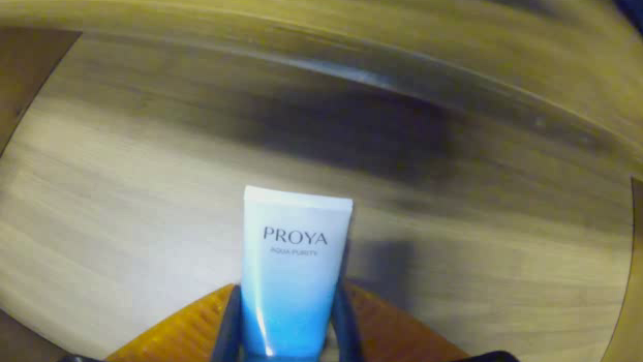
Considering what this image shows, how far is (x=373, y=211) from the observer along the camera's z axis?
177 mm

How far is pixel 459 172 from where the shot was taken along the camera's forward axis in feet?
0.61

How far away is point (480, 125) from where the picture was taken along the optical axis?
0.635 feet

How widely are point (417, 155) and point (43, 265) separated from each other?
0.780 ft

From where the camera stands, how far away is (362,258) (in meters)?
0.17

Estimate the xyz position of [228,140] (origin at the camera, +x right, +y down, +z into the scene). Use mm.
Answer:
(-51, -26, 182)

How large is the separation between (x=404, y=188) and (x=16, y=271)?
0.829 ft

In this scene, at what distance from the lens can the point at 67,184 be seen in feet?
0.54

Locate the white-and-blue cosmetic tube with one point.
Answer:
(294, 274)

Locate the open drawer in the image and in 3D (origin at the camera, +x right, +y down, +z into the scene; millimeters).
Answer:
(116, 191), at (-116, 9, 168)

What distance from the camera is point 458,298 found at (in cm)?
16.6

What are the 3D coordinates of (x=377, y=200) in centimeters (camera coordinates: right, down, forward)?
(3.0, 1.2, 17.9)

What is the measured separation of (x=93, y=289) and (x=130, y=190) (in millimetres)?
70

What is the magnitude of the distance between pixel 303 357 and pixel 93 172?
16.3cm

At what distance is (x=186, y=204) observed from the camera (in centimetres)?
17.0

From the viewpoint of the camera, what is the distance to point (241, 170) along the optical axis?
178 mm
